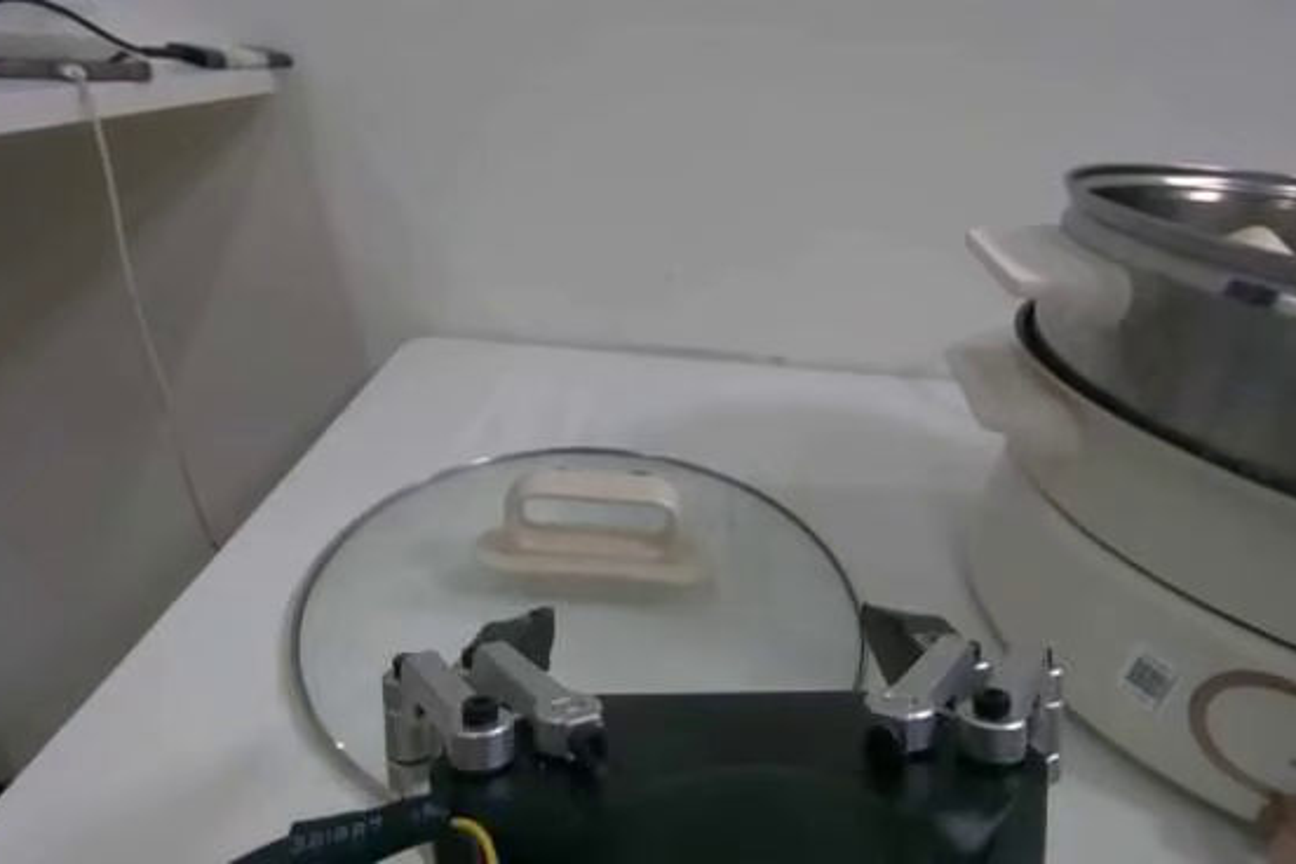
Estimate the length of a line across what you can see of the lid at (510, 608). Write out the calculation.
Real size ≈ 28.5 cm
Endpoints: (289, 658), (821, 540)
Size in the image = √((821 − 289)² + (658 − 540)²) = 545 px
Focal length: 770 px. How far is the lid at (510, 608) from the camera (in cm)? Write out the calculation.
Distance from the camera = focal length × real size / size in the image = 770 × 28.5 / 545 = 40.3 cm
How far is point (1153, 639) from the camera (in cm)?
30.6
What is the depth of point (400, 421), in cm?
55.0
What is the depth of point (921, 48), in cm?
57.8
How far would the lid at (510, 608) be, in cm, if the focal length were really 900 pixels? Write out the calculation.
Distance from the camera = focal length × real size / size in the image = 900 × 28.5 / 545 = 47.1 cm
